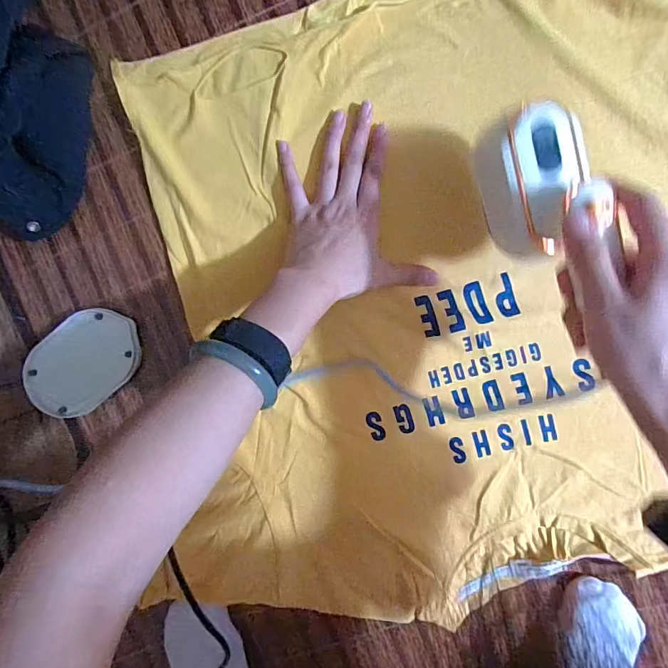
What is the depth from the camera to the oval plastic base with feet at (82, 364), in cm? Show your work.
Edges: (32, 404), (132, 319)
Real span across the view ≈ 13.7 cm
Span in pixels = √((132 - 32)² + (404 - 319)²) = 131 px
Focal length ≈ 440 px
Depth = focal length × real span / span in pixels = 440 × 13.7 / 131 = 46.0 cm
